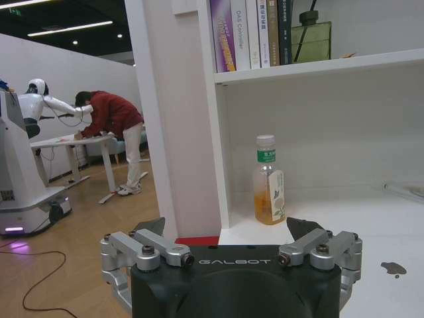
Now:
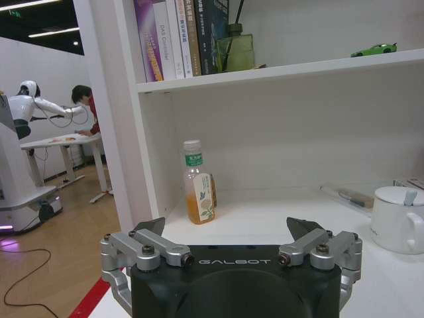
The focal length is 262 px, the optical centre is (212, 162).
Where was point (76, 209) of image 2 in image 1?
[86, 210]
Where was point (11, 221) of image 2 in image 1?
[21, 223]
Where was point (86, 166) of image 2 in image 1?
[90, 166]
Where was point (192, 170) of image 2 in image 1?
[264, 167]
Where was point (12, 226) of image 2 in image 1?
[22, 228]
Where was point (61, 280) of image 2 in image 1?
[80, 283]
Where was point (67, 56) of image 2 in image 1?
[71, 55]
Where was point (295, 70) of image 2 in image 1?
[393, 58]
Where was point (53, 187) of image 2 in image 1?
[63, 187]
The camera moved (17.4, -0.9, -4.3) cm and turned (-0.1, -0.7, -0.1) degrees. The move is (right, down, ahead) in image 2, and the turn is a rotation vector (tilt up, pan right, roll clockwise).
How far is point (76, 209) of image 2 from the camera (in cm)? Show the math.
In image 1: (86, 210)
Lens distortion: small
Corrected for the turn = (86, 210) rotated by (0.1, 0.7, 0.1) degrees = (90, 209)
Disparity in x = 90 - 76 = 14 px
Pixels from centre = 90 - 212 = -122 px
Depth = (focal length * move right - pixels from centre * move ahead) / disparity = (262 * 17.4 - (-122) * (-4.3)) / 14 = (4558.8 - 524.6) / 14 = 4034.2 / 14 = 288.2 cm
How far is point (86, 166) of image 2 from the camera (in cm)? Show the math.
In image 1: (90, 166)
Lens distortion: small
Corrected for the turn = (90, 166) rotated by (0.1, 0.7, 0.1) degrees = (94, 165)
Disparity in x = 94 - 86 = 8 px, too small to triangulate
Depth by eye ~ 504.9 cm
